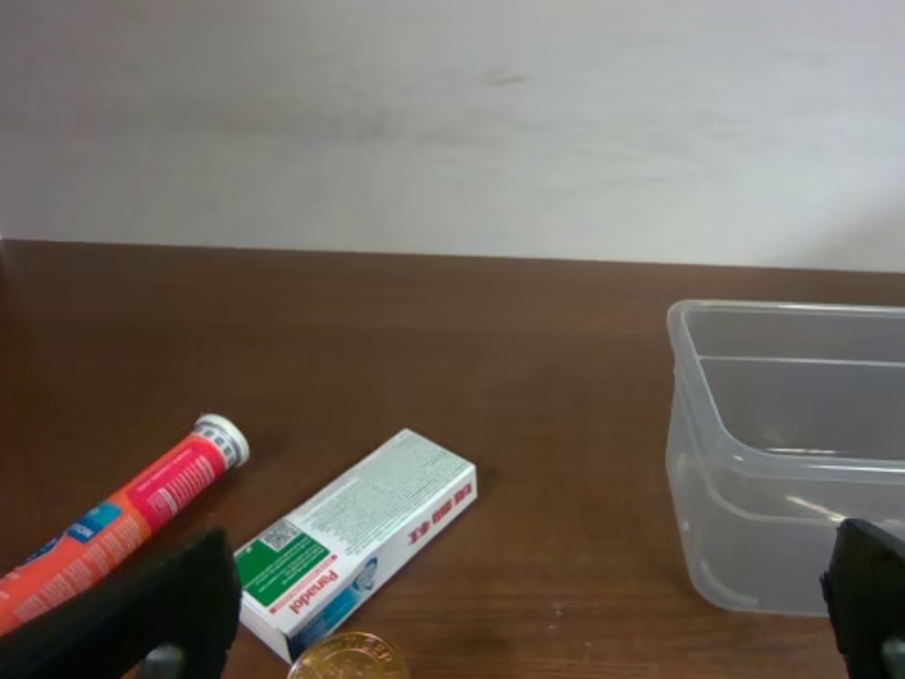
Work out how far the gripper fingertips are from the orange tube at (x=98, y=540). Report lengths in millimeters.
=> 275 mm
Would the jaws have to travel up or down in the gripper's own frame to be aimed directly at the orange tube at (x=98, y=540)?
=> Down
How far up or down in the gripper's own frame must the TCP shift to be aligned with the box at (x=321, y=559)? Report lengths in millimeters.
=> Down 131 mm
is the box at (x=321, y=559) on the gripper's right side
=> No
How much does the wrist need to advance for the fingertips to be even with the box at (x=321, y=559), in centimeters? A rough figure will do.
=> 13 cm
